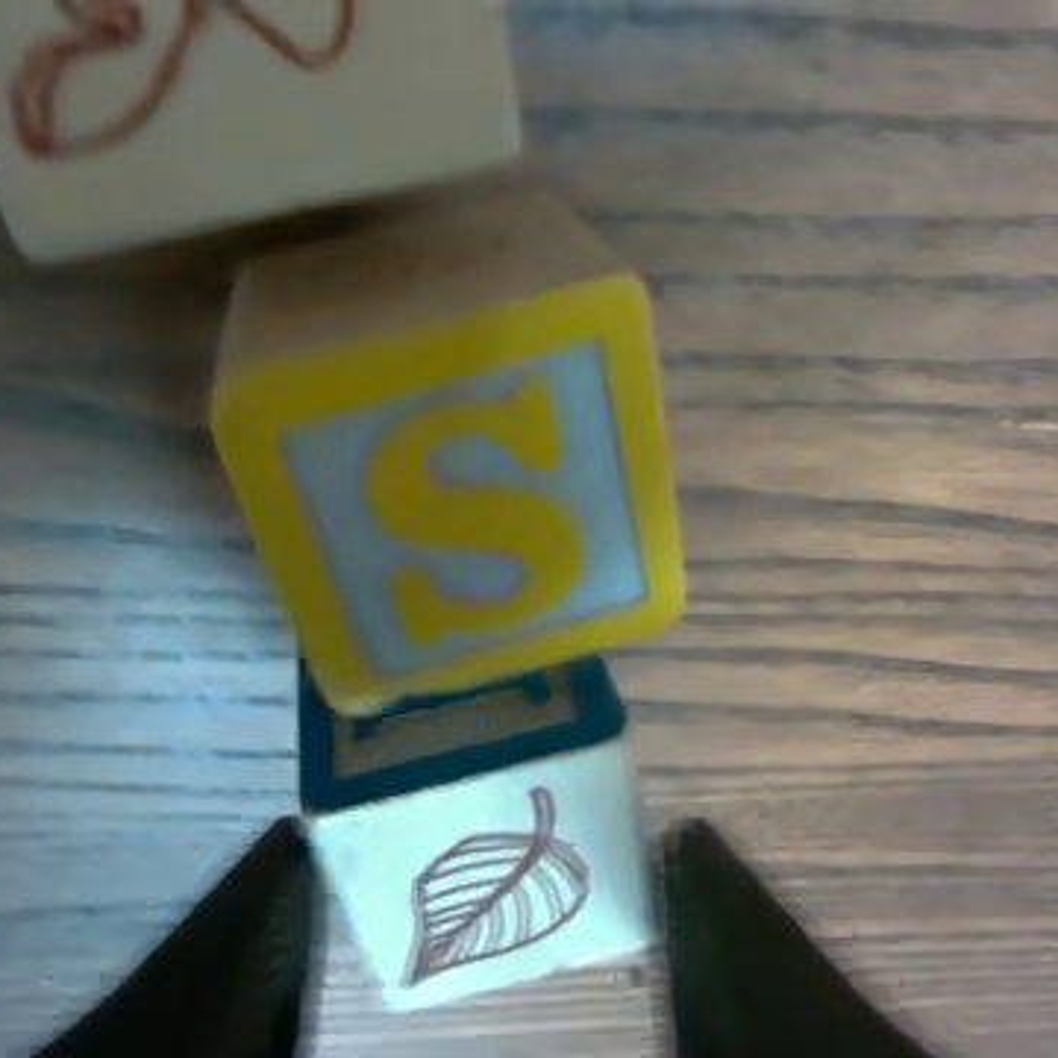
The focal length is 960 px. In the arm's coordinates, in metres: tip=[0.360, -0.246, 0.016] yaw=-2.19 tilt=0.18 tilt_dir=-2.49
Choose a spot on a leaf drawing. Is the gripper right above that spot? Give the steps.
Leaf drawing: pixel (483, 886)
Spot straight below the gripper: (469, 868)
Gap right in the picture ~ 0.001 m
Gap up in the picture ~ 0.004 m
Picture right, in the arm's axes = (cos(yaw), sin(yaw)) = (cos(-2.19), sin(-2.19)) = (-0.580, -0.814)
Picture up, in the arm's axes = (-sin(yaw), cos(yaw)) = (0.814, -0.580)
Move = gap right * picture right + gap up * picture up = 0.001 * (-0.580, -0.814) + 0.004 * (0.814, -0.580) = (0.003, -0.003) m
New position = tip + move = (0.360, -0.246) + (0.003, -0.003) = (0.363, -0.249) m
Length of the move = sqrt(0.003**2 + (-0.003)**2) = 0.004 m
Lined up (within 0.02 m)? 0.004 < 0.02, so yes
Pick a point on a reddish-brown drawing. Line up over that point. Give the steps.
Reddish-brown drawing: pixel (33, 107)
Spot straight below the gripper: (469, 868)
Gap right in the picture ~ -0.025 m
Gap up in the picture ~ 0.071 m
Picture right, in the arm's axes = (cos(yaw), sin(yaw)) = (cos(-2.19), sin(-2.19)) = (-0.580, -0.814)
Picture up, in the arm's axes = (-sin(yaw), cos(yaw)) = (0.814, -0.580)
Move = gap right * picture right + gap up * picture up = -0.025 * (-0.580, -0.814) + 0.071 * (0.814, -0.580) = (0.072, -0.021) m
New position = tip + move = (0.360, -0.246) + (0.072, -0.021) = (0.432, -0.267) m
Length of the move = sqrt(0.072**2 + (-0.021)**2) = 0.075 m
Lined up before moving (within 0.02 m)? 0.075 >= 0.02, so no
